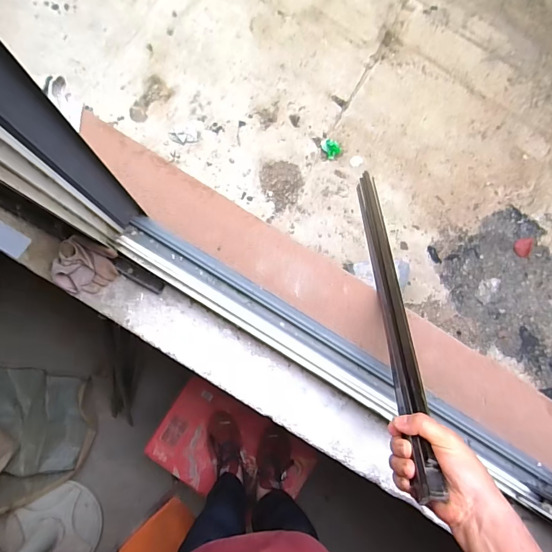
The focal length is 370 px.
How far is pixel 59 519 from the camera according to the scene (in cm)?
142.2

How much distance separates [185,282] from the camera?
0.606 metres

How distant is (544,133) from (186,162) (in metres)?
1.757

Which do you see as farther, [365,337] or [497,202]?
[497,202]

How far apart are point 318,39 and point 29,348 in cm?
188.4

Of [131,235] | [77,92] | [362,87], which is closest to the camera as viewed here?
[131,235]

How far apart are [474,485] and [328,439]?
10.62 inches

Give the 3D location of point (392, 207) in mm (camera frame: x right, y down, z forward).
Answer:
(516, -305, 1632)

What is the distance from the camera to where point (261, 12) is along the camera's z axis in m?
1.726

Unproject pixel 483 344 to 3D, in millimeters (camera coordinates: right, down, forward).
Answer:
(880, 290, 1567)

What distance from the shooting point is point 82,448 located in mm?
1491

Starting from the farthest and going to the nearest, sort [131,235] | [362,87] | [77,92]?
1. [362,87]
2. [77,92]
3. [131,235]

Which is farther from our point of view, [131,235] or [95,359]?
[95,359]

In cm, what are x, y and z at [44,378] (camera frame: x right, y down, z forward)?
(-96.6, 42.9, 154.1)

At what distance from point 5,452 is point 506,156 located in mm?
2494

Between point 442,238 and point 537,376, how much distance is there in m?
0.712

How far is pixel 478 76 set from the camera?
72.84 inches

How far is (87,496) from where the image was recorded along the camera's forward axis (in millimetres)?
1466

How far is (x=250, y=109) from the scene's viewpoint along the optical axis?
1648 millimetres

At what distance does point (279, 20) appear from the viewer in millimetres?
1724

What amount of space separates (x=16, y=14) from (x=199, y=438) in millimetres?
1974

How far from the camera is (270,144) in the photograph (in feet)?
5.344

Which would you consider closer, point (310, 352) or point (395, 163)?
point (310, 352)
